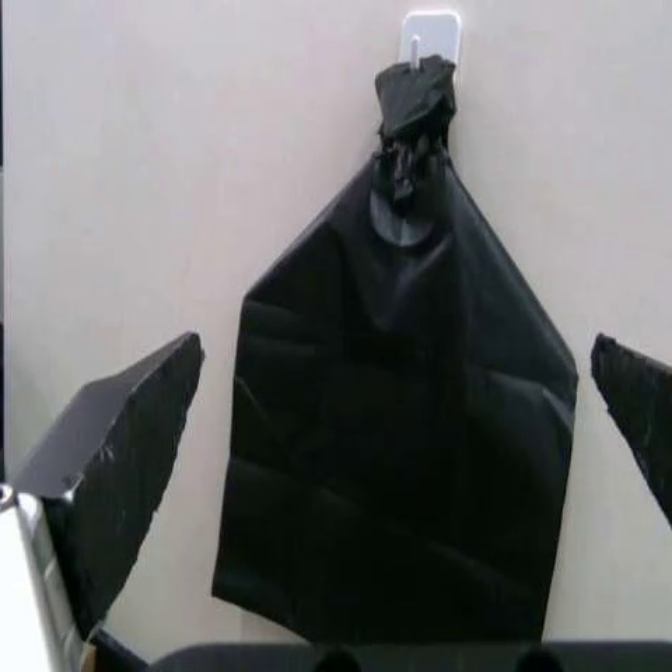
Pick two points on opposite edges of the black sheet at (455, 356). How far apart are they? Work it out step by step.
Real size ≈ 30.0 cm
Edge pixels: (240, 334), (574, 369)
Apparent size = √((574 − 240)² + (369 − 334)²) = 336 px
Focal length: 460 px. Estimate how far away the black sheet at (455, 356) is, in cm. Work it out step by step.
Distance = focal length × real size ÷ apparent size = 460 × 30.0 ÷ 336 = 41.1 cm
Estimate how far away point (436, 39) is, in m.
0.37
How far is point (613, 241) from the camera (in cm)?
33.0
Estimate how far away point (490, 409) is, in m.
0.36
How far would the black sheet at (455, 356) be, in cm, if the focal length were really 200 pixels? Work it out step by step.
Distance = focal length × real size ÷ apparent size = 200 × 30.0 ÷ 336 = 17.9 cm
